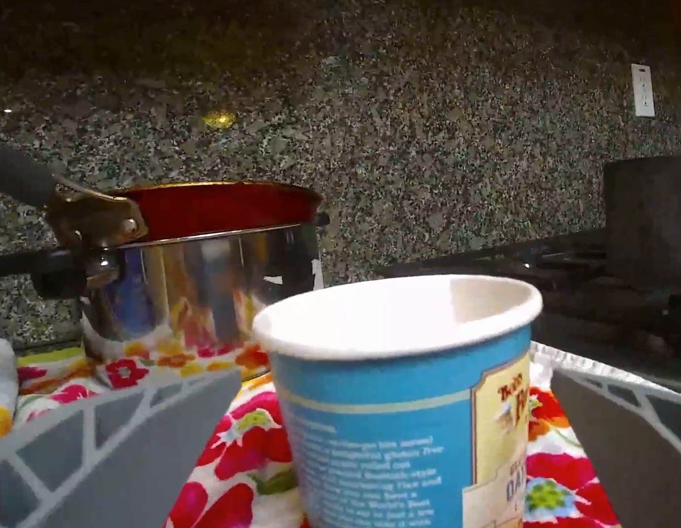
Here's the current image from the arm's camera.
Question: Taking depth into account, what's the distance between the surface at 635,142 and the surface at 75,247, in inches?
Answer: ~40.3 inches

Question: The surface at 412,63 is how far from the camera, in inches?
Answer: ~26.9 inches

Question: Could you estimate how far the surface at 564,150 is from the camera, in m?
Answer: ~0.825 meters

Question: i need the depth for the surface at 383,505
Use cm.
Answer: ~12.1 centimeters

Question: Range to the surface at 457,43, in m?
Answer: ~0.713 meters

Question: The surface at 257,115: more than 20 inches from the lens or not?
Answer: yep

